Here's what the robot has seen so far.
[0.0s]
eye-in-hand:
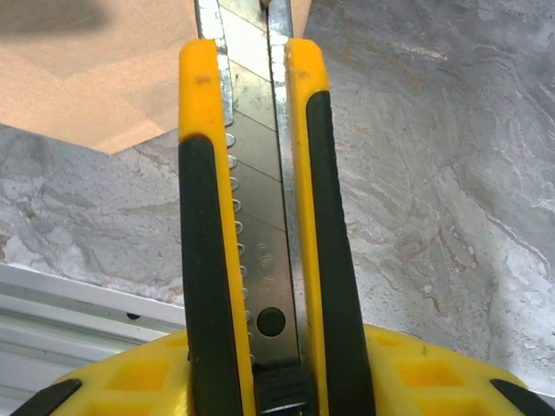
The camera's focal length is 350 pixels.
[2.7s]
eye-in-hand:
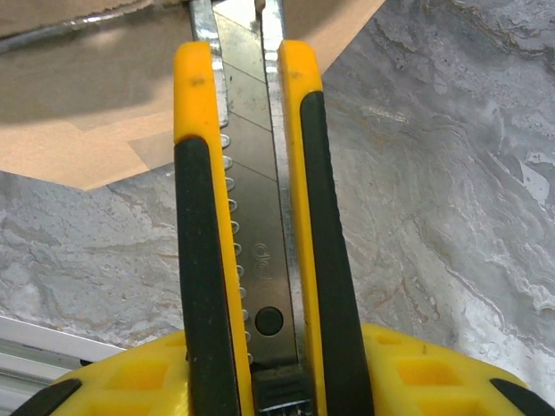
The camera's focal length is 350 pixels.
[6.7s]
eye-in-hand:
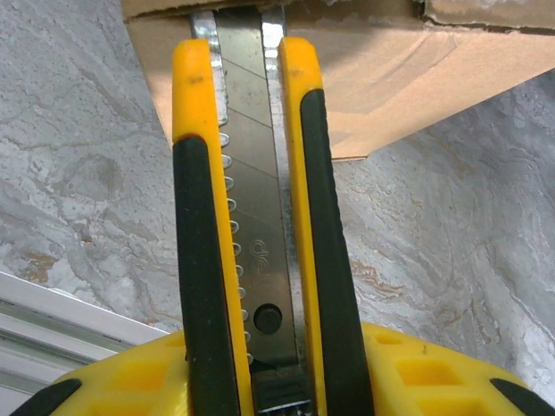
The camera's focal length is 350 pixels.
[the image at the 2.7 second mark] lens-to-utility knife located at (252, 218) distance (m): 0.074
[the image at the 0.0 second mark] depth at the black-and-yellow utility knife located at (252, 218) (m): 0.073
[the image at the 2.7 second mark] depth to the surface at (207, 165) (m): 0.063
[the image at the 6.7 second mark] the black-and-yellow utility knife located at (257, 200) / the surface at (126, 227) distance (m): 0.170
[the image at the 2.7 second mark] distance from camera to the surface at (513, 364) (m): 0.259
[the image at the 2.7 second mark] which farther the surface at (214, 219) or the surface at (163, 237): surface at (163, 237)
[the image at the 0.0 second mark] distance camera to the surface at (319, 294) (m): 0.064
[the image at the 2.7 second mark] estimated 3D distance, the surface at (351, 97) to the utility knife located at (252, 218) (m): 0.214
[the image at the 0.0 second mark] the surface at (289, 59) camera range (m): 0.069
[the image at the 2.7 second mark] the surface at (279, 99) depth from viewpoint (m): 0.075
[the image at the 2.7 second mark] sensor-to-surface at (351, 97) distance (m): 0.261
